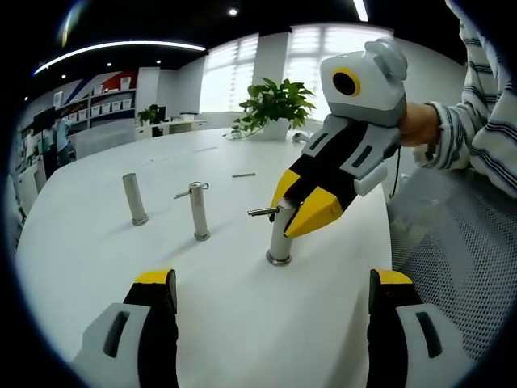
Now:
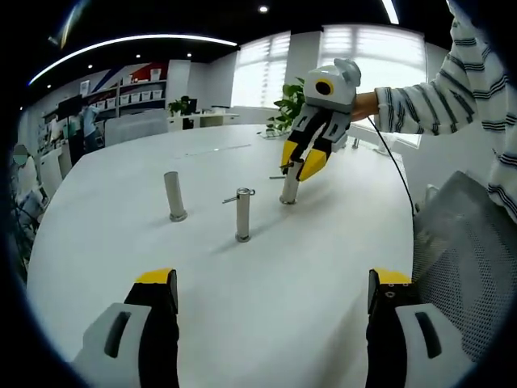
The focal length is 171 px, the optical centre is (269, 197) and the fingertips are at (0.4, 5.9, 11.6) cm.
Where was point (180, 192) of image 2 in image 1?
[139, 192]
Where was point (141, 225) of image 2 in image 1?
[106, 232]
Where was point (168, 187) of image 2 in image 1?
[127, 190]
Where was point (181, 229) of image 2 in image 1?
[142, 233]
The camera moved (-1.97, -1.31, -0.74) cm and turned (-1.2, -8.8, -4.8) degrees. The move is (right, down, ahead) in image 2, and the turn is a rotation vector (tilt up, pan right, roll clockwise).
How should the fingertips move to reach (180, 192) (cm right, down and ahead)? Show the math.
Same point in image 1: (139, 192)
Lens distortion: too large to triangulate
Depth ≈ 20.2 cm
Right of the camera ≈ -11.7 cm
Down from the camera ≈ -0.7 cm
From the fingertips = (right, down, depth) − fingertips = (-11.7, -0.7, 20.2) − (0.4, 5.9, 11.6) = (-12.1, -6.6, 8.6) cm
Is that point where the fingertips would close? no
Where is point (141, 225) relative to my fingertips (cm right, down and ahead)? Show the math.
Same point in image 1: (106, 232)
Lens distortion: significant, but it mostly cancels in the depth
Corrected for the turn = (106, 232) rotated by (1.2, 8.8, 4.8) degrees = (149, 213)
Disparity in y = 213 − 225 = -12 px
Pixels from centre = 213 − 197 = 16 px
Depth = (focal length × move down − pixels from centre × move ahead) / disparity = (171 × (-1.31) − 16 × (-0.74)) / (-12) = (-224.01 − (-11.84)) / (-12) = -212.17 / (-12) = 17.7 cm
Right of the camera ≈ -16.9 cm
Down from the camera ≈ 3.7 cm
From the fingertips = (right, down, depth) − fingertips = (-16.9, 3.7, 17.7) − (0.4, 5.9, 11.6) = (-17.3, -2.2, 6.1) cm
Is that point where the fingertips would close? no
